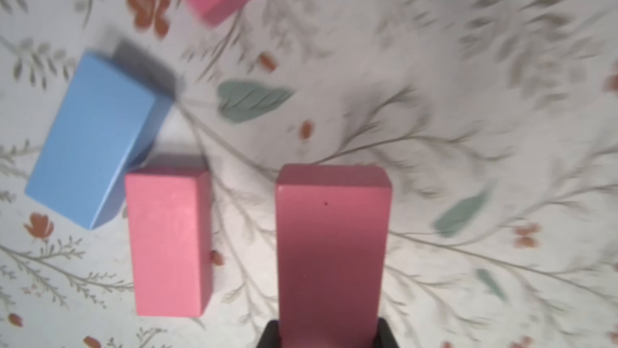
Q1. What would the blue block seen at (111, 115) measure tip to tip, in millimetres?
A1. 61 millimetres.

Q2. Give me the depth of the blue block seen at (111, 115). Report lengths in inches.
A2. 4.2 inches.

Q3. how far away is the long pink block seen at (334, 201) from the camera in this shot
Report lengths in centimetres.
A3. 7.3 centimetres.

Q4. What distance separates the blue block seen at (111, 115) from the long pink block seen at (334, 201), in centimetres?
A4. 9.4 centimetres.

